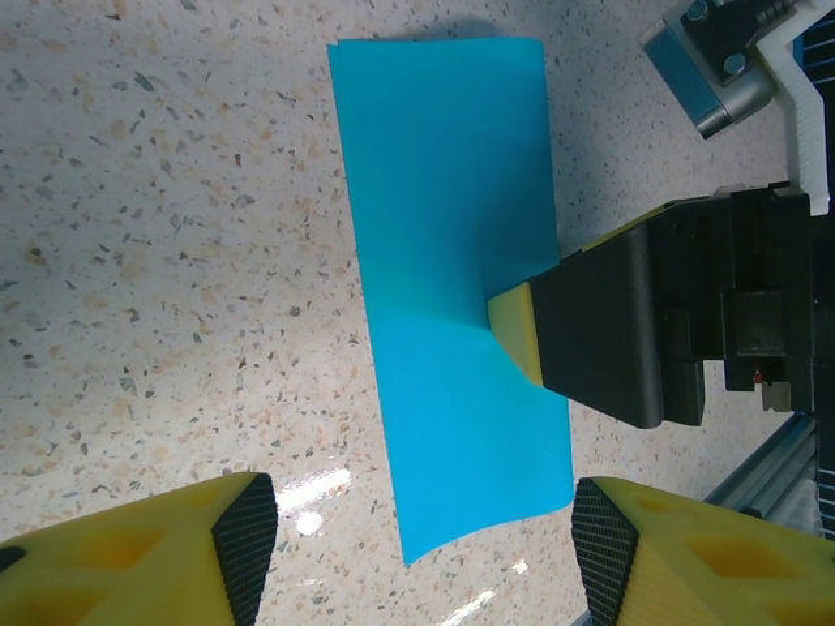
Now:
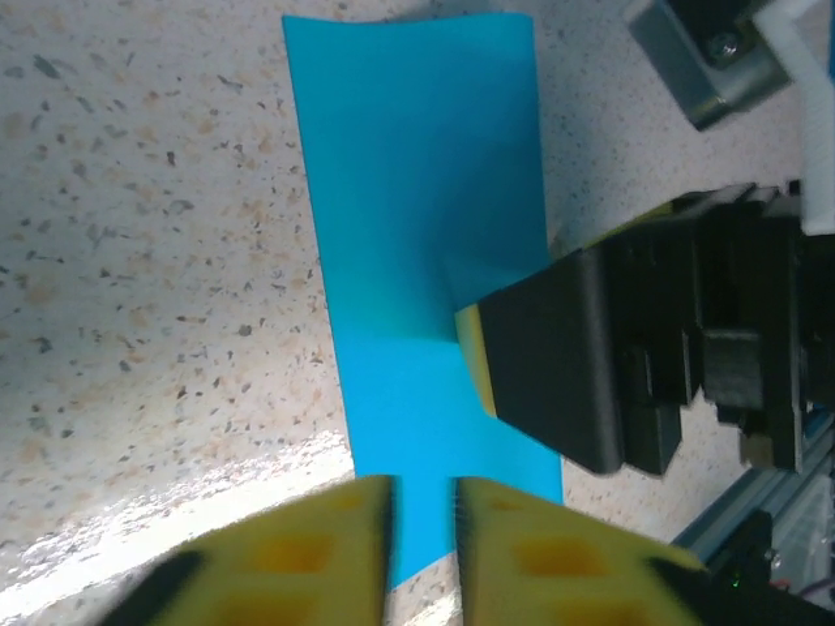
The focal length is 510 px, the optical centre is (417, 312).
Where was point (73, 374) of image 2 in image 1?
[156, 342]
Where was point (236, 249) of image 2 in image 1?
[289, 239]
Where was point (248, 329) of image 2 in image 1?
[297, 310]
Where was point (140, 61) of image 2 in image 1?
[215, 78]
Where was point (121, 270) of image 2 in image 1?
[196, 253]
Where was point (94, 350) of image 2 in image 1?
[173, 321]
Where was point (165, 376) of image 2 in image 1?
[228, 348]
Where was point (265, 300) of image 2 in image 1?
[311, 285]
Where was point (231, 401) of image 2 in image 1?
[282, 373]
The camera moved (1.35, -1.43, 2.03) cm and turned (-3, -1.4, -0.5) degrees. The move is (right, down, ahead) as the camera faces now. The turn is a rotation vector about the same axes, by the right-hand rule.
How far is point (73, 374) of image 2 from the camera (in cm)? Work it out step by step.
Same point in image 1: (156, 342)
Lens distortion: small
Without the rotation = (156, 342) rotated by (3, 1.4, 0.5) degrees = (172, 313)
Shift in x = 172 - 73 = 99 px
Pixels from centre = 172 - 417 = -245 px
Depth = (focal length * move right - pixels from centre * move ahead) / shift = (510 * 1.35 - (-245) * 2.03) / 99 = (688.5 - (-497.35)) / 99 = 1185.85 / 99 = 12.0 cm
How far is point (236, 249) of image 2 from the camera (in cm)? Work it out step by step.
Same point in image 1: (289, 239)
Lens distortion: small
Without the rotation = (289, 239) rotated by (3, 1.4, 0.5) degrees = (302, 211)
Shift in x = 302 - 236 = 66 px
Pixels from centre = 302 - 417 = -115 px
Depth = (focal length * move right - pixels from centre * move ahead) / shift = (510 * 1.35 - (-115) * 2.03) / 66 = (688.5 - (-233.45)) / 66 = 921.95 / 66 = 14.0 cm
